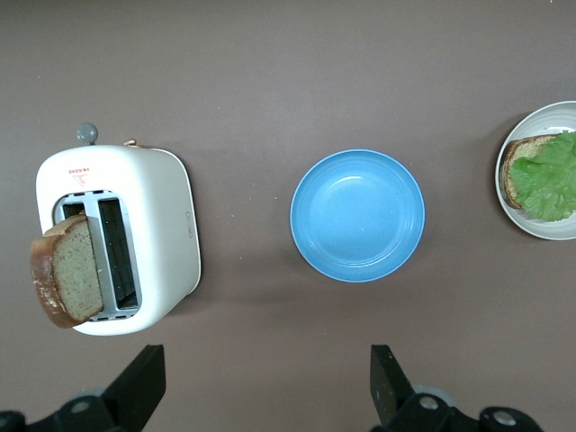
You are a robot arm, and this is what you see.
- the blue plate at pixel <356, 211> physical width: 0.198 m
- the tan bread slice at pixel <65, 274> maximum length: 0.104 m
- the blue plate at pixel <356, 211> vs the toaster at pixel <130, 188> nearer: the toaster
